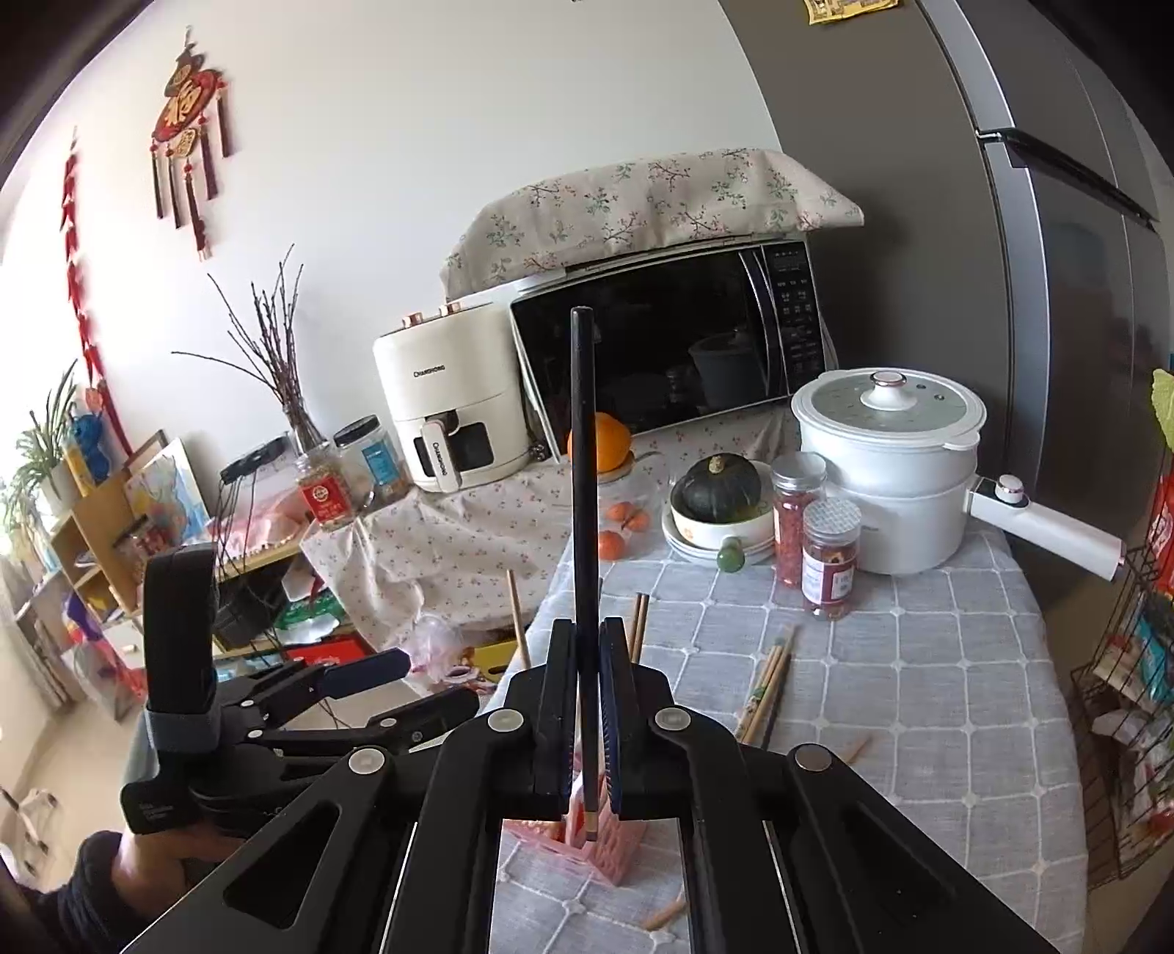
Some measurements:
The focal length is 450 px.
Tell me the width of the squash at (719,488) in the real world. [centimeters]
Around 10.7 centimetres
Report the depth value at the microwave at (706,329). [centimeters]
Around 58.5 centimetres
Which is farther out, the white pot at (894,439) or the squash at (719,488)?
The squash
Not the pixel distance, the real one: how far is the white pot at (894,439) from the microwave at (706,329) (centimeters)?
Around 33.4 centimetres
